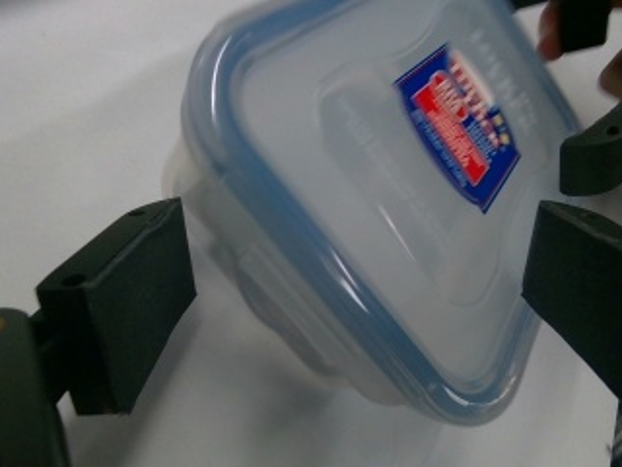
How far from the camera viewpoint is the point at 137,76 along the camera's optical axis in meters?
0.139

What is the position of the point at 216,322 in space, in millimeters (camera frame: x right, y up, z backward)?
(-25, -24, -116)

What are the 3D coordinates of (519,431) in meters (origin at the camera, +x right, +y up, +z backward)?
(0.072, -0.068, -0.140)

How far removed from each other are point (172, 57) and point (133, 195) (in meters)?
0.057

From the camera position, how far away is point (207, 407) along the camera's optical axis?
0.106 m

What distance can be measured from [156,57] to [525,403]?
17.7cm

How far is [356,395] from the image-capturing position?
122 mm

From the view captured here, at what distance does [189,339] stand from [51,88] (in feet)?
0.275

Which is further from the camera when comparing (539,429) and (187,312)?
(539,429)

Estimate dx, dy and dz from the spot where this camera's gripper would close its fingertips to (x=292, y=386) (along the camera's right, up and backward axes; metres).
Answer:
(-0.020, -0.040, -0.006)

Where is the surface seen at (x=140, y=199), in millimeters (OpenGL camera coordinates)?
(-48, 10, -122)

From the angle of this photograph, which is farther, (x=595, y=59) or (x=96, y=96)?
(x=595, y=59)

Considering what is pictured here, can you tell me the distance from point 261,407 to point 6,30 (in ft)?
0.431

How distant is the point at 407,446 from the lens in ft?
0.400

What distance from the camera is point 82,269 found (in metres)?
0.068

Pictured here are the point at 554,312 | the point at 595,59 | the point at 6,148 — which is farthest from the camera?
the point at 595,59

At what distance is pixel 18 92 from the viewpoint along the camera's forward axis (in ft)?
0.397

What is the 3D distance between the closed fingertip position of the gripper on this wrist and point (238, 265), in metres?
0.036

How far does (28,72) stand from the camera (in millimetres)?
125

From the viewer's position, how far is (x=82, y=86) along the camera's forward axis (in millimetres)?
130

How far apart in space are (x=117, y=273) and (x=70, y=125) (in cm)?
7.4

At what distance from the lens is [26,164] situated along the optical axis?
0.114m

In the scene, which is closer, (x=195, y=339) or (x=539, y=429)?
(x=195, y=339)

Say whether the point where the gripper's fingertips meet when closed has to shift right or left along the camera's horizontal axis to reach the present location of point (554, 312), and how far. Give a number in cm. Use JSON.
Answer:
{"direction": "right", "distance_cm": 4.0}

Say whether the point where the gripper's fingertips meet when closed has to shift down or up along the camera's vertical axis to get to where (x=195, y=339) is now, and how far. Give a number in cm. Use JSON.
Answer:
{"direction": "down", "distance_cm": 2.6}

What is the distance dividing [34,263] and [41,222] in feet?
0.036

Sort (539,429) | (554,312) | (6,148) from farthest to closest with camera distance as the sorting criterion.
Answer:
(539,429), (6,148), (554,312)
